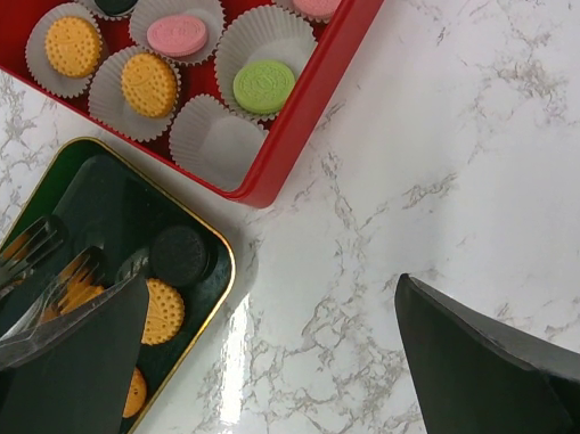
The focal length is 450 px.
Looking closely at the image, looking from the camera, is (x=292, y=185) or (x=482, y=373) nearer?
(x=482, y=373)

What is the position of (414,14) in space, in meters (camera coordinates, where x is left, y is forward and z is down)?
(-0.086, 0.315, -0.141)

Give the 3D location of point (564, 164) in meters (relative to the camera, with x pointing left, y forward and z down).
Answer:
(-0.173, 0.285, -0.033)

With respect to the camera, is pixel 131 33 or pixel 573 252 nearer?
pixel 573 252

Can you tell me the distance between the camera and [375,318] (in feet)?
0.99

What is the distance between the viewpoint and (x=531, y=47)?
0.969 ft

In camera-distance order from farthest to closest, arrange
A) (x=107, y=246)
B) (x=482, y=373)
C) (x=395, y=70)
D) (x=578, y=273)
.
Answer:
(x=107, y=246) → (x=395, y=70) → (x=578, y=273) → (x=482, y=373)

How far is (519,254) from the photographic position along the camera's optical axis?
286 mm

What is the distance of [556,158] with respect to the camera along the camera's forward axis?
28.6 cm

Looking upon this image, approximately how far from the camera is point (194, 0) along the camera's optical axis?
33.3cm

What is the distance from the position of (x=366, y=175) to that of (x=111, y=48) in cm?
23.5

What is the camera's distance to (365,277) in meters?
0.31

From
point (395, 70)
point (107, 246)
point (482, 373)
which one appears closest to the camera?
point (482, 373)

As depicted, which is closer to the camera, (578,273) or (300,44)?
(578,273)

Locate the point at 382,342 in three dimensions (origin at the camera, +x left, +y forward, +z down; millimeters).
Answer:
(-62, 301, 85)

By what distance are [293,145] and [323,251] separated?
0.251 feet

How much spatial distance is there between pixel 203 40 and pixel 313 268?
186 mm

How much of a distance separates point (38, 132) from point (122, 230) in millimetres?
126

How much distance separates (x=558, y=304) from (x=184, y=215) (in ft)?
0.85

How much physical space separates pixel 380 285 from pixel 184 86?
0.686 ft

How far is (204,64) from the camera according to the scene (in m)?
0.34

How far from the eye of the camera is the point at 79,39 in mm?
355

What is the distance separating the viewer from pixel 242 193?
270 mm
